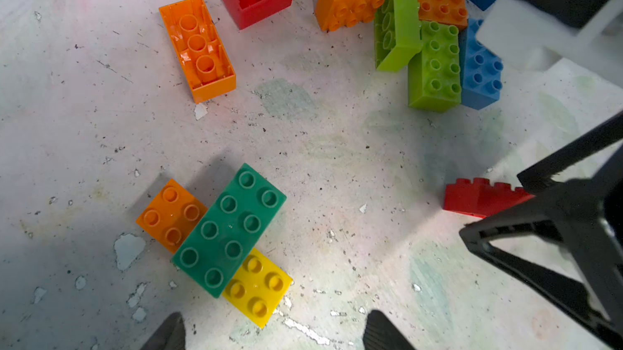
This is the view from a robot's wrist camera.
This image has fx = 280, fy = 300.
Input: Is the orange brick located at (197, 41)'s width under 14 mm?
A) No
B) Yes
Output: A) No
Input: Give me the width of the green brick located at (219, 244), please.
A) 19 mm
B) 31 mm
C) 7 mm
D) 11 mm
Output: B) 31 mm
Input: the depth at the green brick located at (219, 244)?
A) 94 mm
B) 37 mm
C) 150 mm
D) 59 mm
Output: C) 150 mm
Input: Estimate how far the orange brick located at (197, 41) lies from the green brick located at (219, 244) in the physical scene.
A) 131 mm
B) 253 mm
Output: A) 131 mm
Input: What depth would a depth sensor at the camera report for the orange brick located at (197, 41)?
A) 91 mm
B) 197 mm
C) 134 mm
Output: B) 197 mm
